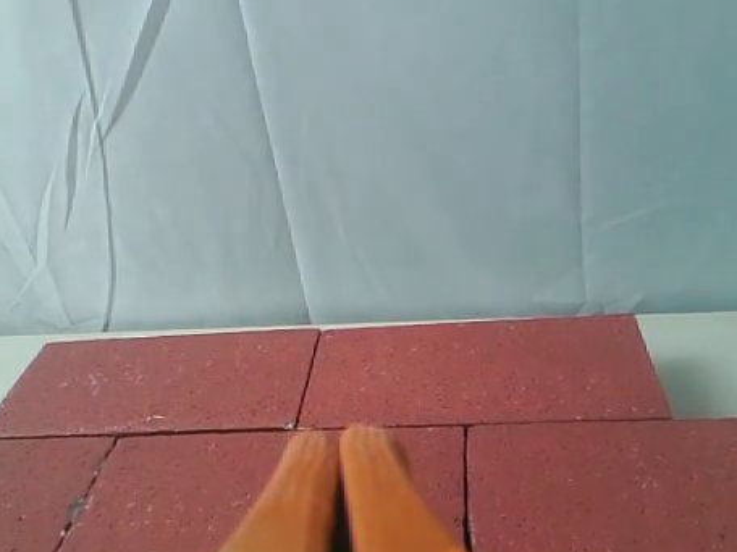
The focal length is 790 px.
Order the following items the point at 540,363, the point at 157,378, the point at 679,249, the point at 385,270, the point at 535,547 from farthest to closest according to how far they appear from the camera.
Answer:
the point at 385,270 → the point at 679,249 → the point at 157,378 → the point at 540,363 → the point at 535,547

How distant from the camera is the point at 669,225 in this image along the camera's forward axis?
0.644 m

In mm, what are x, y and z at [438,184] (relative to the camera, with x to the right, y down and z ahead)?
(58, -75, 654)

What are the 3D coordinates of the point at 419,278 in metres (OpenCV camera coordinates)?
(0.045, 0.002, 0.705)

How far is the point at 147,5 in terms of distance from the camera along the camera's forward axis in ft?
1.997

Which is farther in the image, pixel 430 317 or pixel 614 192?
pixel 430 317

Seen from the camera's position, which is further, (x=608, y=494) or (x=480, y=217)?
(x=480, y=217)

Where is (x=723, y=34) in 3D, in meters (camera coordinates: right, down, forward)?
(0.245, -0.167, 0.562)

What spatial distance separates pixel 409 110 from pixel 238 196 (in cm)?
16.9

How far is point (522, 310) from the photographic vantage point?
708 mm

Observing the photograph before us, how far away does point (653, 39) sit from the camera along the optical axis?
1.871 ft

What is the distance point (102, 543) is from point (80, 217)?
1.149 ft

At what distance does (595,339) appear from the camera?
57.6 cm

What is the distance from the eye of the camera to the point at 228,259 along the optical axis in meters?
0.725

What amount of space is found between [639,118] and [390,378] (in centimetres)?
26.8

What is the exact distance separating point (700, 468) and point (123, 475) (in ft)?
1.152

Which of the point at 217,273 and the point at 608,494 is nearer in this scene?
the point at 608,494

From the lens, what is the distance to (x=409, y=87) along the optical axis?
0.613 meters

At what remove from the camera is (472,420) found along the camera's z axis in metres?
0.517

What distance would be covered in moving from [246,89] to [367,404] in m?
0.271

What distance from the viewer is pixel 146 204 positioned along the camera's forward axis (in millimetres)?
706

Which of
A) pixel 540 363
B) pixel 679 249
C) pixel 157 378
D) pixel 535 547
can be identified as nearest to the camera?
pixel 535 547

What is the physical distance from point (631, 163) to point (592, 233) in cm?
6.6
